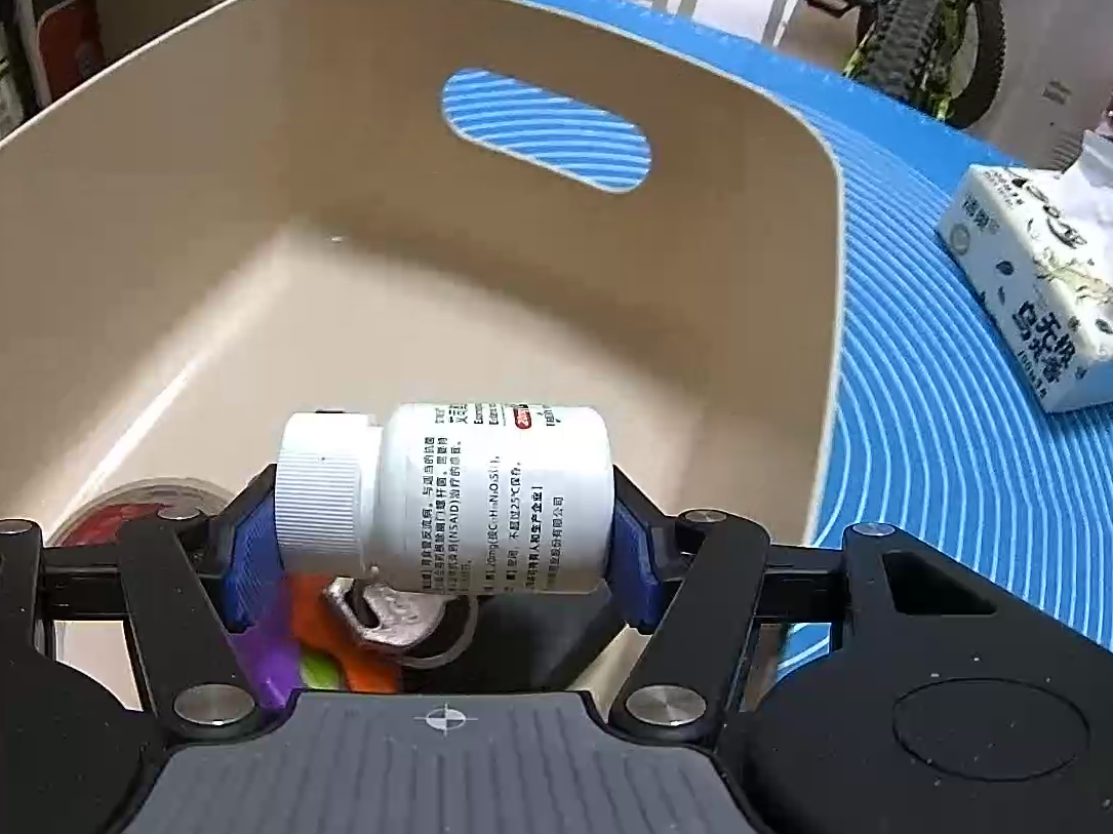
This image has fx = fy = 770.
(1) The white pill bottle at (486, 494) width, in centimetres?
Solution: It measures about 3.0 cm.
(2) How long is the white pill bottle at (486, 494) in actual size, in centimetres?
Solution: That's around 5.1 cm.
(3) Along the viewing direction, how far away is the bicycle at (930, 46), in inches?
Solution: Maybe 20.9 in.
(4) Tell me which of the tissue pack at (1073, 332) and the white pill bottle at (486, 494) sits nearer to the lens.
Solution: Looks like the white pill bottle.
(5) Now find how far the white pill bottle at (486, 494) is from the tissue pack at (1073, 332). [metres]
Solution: My estimate is 0.325 m.
